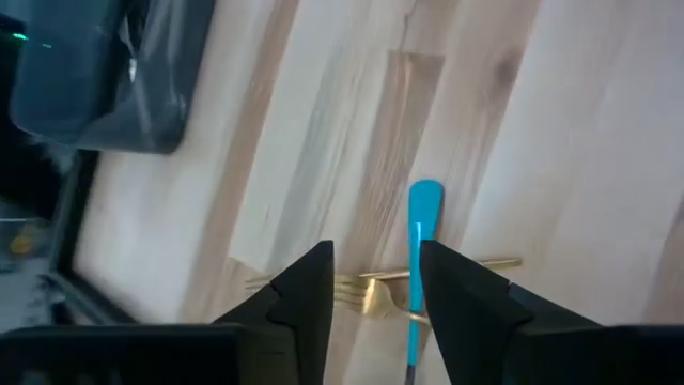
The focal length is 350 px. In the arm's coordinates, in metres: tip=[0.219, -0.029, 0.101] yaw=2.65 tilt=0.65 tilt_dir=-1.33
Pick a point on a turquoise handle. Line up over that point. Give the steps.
Turquoise handle: pixel (425, 193)
Going straight down, the gripper lands at: (447, 247)
Error right in the image ≈ -0.011 m
Error up in the image ≈ 0.033 m
Image right, in the arm's axes = (cos(yaw), sin(yaw)) = (cos(2.65), sin(2.65)) = (-0.882, 0.472)
Image up, in the arm's axes = (-sin(yaw), cos(yaw)) = (-0.472, -0.882)
Move = error right · image right + error up · image up = -0.011 · (-0.882, 0.472) + 0.033 · (-0.472, -0.882) = (-0.006, -0.034) m
Goal = tip + move = (0.219, -0.029) + (-0.006, -0.034) = (0.213, -0.063) m
Distance to move = √((-0.006)² + (-0.034)²) = 0.035 m
Lined up before the move (within 0.02 m)? 0.035 ≥ 0.02, so no
